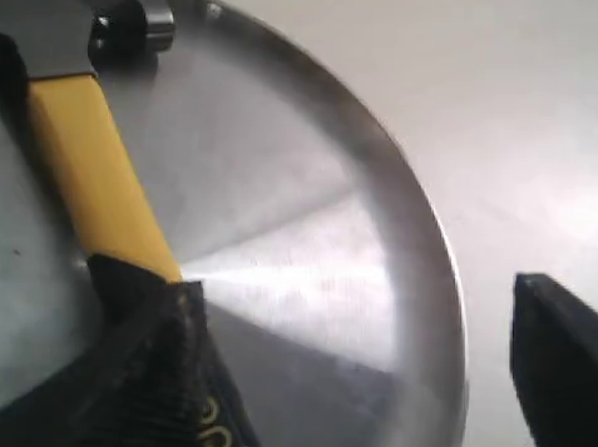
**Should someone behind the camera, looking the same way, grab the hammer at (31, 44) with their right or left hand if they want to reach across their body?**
right

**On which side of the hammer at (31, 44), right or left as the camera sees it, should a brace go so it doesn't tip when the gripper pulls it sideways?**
right

